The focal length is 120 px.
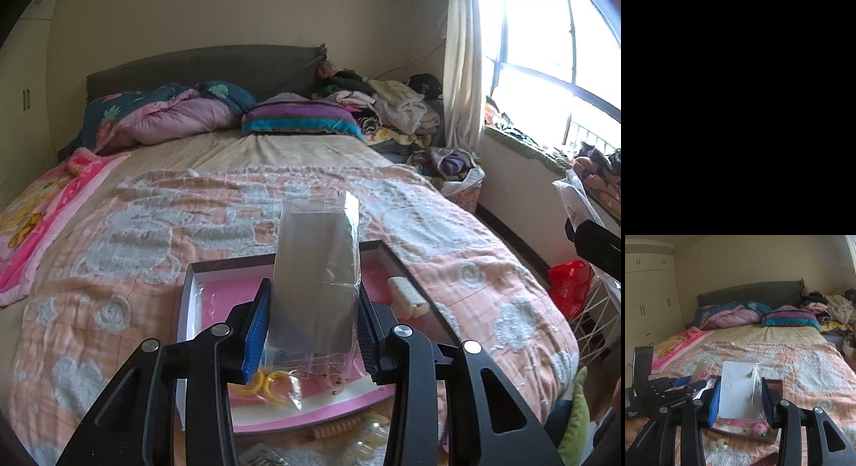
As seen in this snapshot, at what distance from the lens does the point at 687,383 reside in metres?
0.24

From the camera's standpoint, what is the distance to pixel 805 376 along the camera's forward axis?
1.395ft

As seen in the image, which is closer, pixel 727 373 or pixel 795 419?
pixel 795 419

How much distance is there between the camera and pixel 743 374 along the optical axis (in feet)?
0.38

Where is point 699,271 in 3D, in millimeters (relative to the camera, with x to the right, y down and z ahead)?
(-941, -1829, 2126)

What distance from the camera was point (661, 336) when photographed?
2.20 m

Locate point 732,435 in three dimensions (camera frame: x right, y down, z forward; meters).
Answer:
(-0.021, 0.215, 0.238)

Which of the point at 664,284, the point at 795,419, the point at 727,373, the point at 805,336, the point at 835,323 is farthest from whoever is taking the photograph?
the point at 664,284

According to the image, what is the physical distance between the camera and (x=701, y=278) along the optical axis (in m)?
2.19

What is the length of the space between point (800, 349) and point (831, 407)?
44.7 centimetres

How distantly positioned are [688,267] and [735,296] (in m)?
1.59

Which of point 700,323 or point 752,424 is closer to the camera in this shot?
point 752,424

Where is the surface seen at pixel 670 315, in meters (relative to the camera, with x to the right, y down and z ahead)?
(-1.706, -0.863, 2.379)

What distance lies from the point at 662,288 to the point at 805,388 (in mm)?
3113

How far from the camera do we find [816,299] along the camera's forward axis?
52.50 inches

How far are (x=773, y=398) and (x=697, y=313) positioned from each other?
1626mm

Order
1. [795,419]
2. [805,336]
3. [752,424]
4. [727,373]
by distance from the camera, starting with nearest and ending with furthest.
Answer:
[795,419] → [727,373] → [752,424] → [805,336]

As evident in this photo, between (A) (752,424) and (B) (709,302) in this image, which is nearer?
(A) (752,424)

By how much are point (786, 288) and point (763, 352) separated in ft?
5.40

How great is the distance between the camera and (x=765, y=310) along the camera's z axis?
1.34 m

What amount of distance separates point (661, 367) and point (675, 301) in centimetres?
251.3

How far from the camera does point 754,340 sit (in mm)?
903

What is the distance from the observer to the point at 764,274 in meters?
1.85
